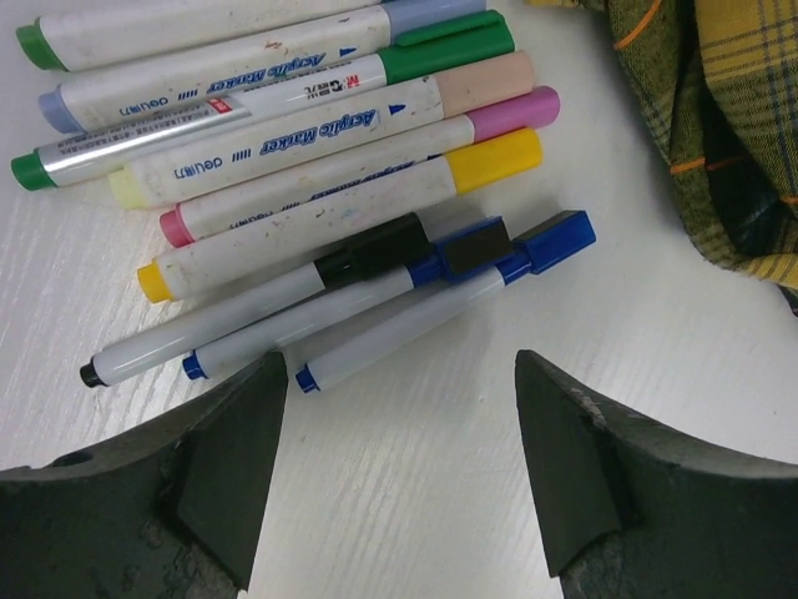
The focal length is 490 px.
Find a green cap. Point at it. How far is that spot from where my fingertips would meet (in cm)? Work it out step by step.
Where the fingertips would meet: pixel (398, 361), depth ≈ 14.9 cm
Green cap: pixel (471, 38), depth ≈ 14.0 cm
Forward = object depth - fingertip depth = 14.0 - 14.9 = -0.9 cm
Right of the fingertips ≈ 2.1 cm
Down from the fingertips ≈ -9.5 cm
Total distance = √(forward² + right² + down²) = √((-0.9)² + 2.1² + (-9.5)²) = 9.8 cm
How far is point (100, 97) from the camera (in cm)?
12.2
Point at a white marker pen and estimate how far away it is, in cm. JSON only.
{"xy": [106, 99], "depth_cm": 12.3}
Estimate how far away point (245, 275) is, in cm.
14.4
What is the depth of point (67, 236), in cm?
13.1
